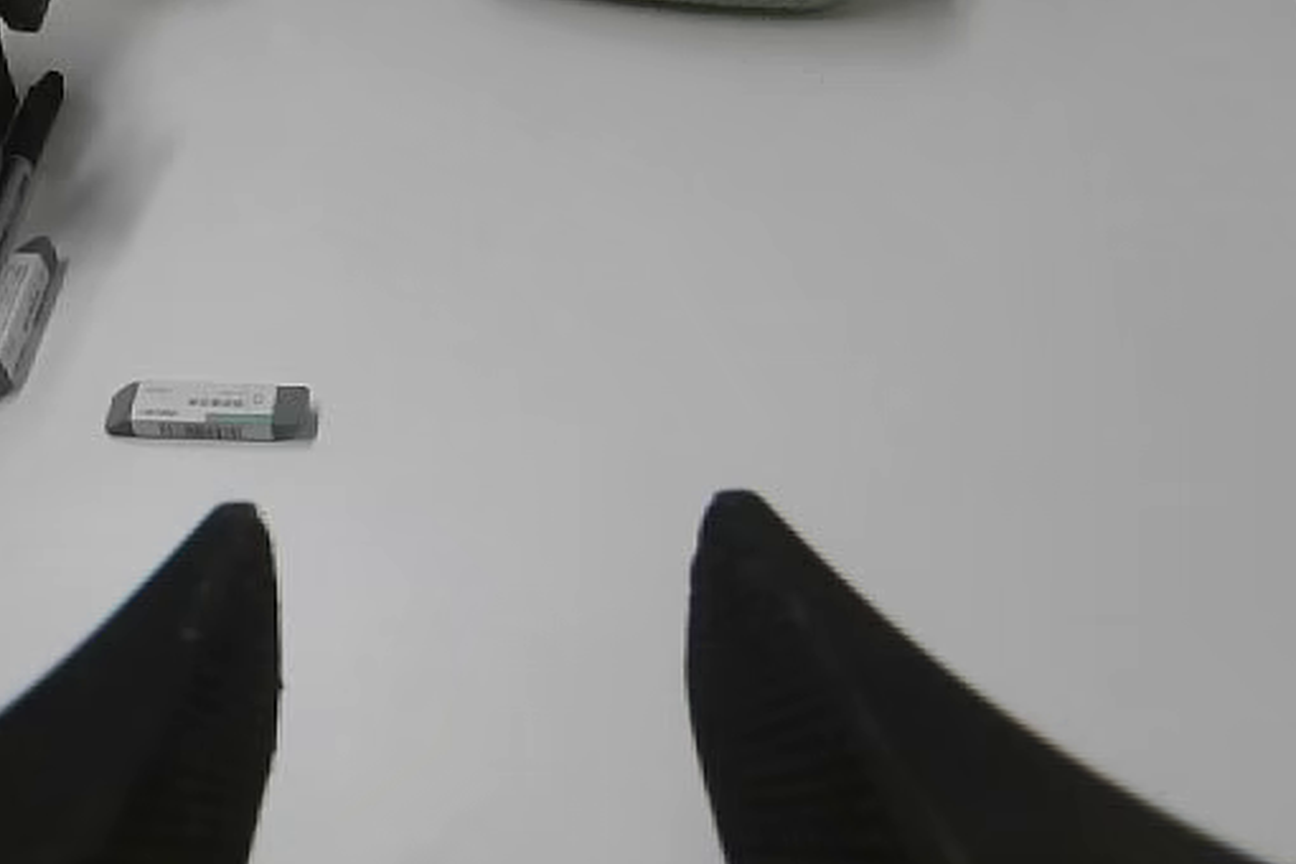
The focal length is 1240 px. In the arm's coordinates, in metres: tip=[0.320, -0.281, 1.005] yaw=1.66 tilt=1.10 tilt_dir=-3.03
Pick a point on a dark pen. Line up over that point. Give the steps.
Dark pen: at (3, 207)
Where the gripper would land: below the picture
Offset right in the picture ~ -0.170 m
Offset up in the picture ~ 0.251 m
Picture right, in the arm's axes = (cos(yaw), sin(yaw)) = (cos(1.66), sin(1.66)) = (-0.089, 0.996)
Picture up, in the arm's axes = (-sin(yaw), cos(yaw)) = (-0.996, -0.089)
Move = offset right * picture right + offset up * picture up = -0.170 * (-0.089, 0.996) + 0.251 * (-0.996, -0.089) = (-0.235, -0.192) m
New position = tip + move = (0.320, -0.281) + (-0.235, -0.192) = (0.085, -0.473) m
Length of the move = sqrt((-0.235)**2 + (-0.192)**2) = 0.303 m
Lined up to begin with (within 0.02 m)? 0.303 >= 0.02, so no
